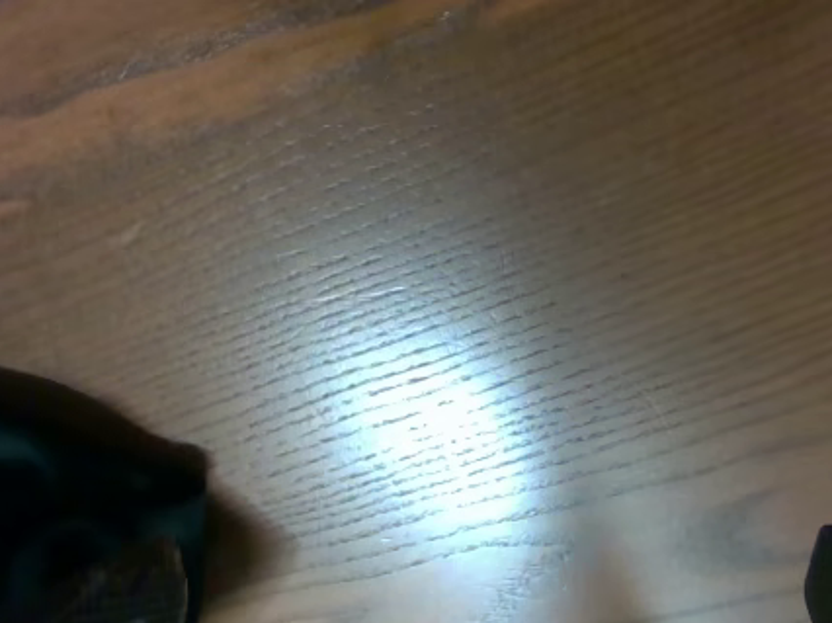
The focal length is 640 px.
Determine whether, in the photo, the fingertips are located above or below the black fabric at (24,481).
below
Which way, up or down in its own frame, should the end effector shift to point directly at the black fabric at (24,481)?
down
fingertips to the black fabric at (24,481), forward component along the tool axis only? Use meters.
around 0.097 m
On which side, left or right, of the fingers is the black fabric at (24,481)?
left
